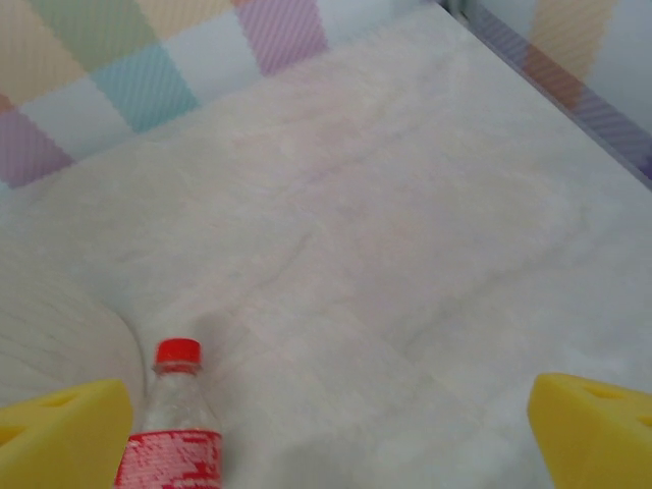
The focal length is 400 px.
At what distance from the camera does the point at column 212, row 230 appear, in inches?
14.5in
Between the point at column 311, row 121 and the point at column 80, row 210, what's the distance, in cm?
26.8cm
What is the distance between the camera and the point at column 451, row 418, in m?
0.240m
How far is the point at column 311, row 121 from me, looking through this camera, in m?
0.415m
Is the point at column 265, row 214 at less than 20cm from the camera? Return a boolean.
false
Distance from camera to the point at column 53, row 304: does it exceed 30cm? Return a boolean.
false
